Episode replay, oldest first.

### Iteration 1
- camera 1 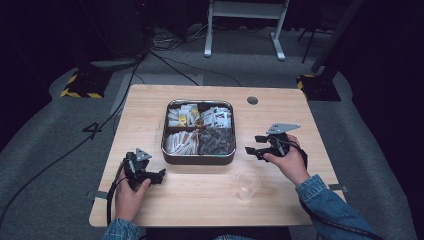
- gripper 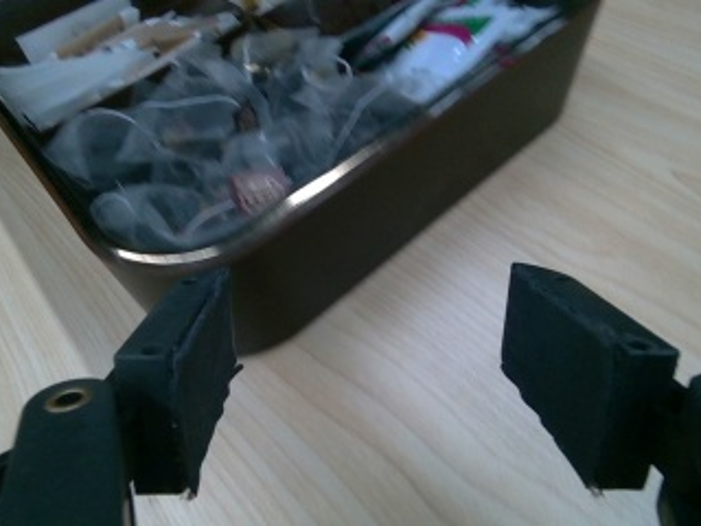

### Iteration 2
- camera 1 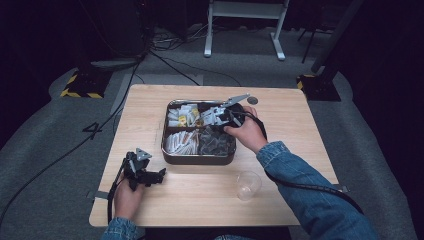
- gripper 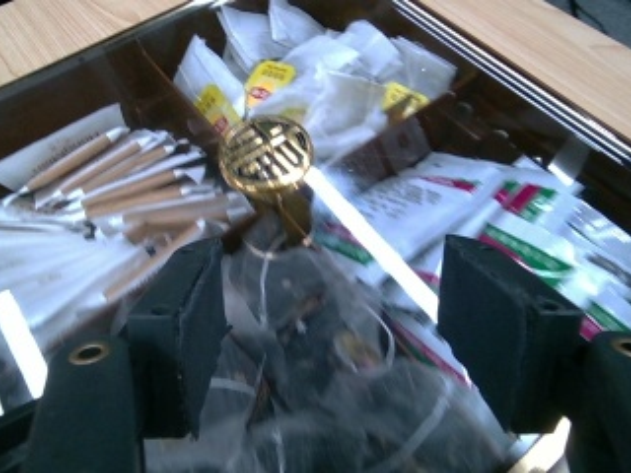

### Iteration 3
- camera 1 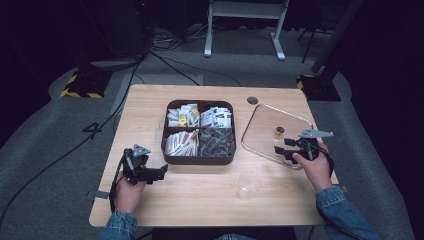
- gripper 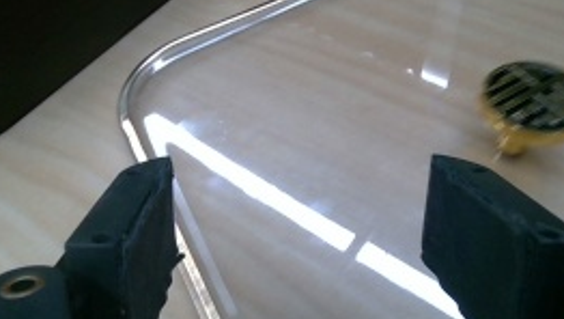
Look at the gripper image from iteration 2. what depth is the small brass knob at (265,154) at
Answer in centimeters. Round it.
15 centimetres
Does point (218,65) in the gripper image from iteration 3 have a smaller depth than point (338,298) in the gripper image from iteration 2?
no
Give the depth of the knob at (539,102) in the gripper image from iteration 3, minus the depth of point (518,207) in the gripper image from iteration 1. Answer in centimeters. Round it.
-7 centimetres
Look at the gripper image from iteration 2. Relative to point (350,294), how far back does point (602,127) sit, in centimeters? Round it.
3 centimetres
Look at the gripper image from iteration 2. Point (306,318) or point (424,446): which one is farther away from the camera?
point (306,318)
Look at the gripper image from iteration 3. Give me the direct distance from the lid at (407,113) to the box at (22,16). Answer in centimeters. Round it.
16 centimetres
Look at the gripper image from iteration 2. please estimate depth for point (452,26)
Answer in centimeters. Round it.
22 centimetres
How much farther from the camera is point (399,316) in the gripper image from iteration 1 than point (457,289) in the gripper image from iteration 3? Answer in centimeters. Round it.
11 centimetres
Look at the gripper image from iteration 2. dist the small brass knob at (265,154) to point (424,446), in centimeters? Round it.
10 centimetres
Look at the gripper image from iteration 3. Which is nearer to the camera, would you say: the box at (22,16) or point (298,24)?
the box at (22,16)
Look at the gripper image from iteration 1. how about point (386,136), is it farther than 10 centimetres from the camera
yes
